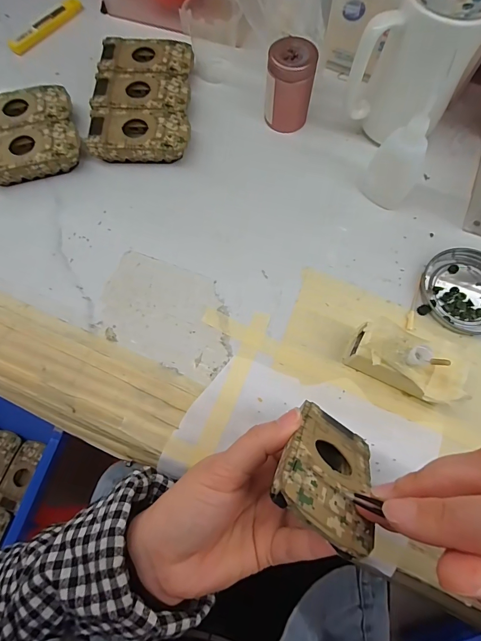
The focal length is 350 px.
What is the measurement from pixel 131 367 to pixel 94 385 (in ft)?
0.103

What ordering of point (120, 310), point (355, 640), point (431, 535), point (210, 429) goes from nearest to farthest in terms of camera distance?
point (431, 535)
point (210, 429)
point (120, 310)
point (355, 640)

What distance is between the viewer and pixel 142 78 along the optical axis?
37.0cm

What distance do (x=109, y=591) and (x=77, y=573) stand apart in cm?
2.6

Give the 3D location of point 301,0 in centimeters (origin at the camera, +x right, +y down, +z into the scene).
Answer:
(6.0, -31.5, 35.6)

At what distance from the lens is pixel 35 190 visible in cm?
35.3

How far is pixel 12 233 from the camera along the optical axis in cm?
33.3

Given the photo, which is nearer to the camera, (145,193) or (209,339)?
(209,339)

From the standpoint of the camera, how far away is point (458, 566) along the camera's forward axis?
10.6cm

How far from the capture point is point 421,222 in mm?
335

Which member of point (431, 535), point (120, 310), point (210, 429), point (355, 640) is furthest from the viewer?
point (355, 640)

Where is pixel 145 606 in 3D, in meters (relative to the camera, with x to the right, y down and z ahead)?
(-0.051, 0.153, 0.180)

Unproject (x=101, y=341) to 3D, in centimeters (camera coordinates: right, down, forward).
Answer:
(-11.9, 1.9, 29.4)

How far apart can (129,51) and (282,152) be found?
0.647 ft

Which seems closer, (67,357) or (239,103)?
(67,357)

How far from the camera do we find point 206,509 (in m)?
0.184

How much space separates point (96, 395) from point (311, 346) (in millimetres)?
178

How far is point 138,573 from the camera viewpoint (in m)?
0.191

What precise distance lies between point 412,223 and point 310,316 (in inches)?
5.57

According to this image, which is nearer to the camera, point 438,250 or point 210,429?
point 210,429

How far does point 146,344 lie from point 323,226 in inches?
7.78

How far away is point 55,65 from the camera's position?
411 millimetres

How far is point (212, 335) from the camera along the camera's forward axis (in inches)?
11.67
